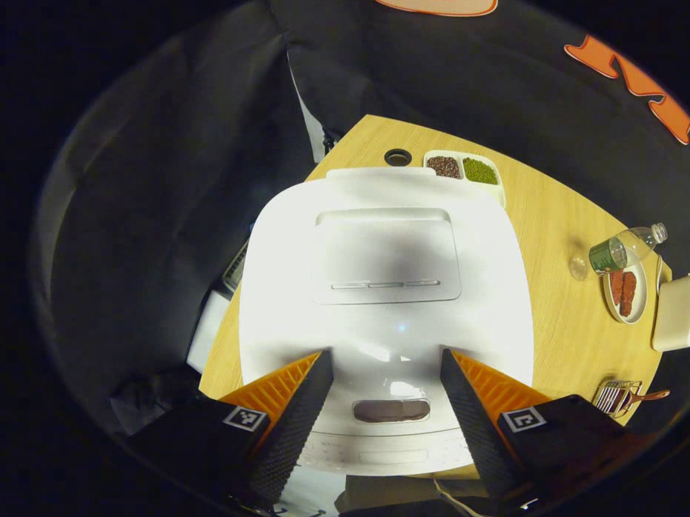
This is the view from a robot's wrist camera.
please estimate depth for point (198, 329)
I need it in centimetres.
roughly 93.8 centimetres
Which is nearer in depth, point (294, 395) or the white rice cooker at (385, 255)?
point (294, 395)
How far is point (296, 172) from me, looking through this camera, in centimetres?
roughly 113.3 centimetres
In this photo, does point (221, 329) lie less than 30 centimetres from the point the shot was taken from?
nope
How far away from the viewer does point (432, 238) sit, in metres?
roughly 0.178 metres
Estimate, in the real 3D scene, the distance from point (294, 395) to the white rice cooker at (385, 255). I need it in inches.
roughly 5.0 inches
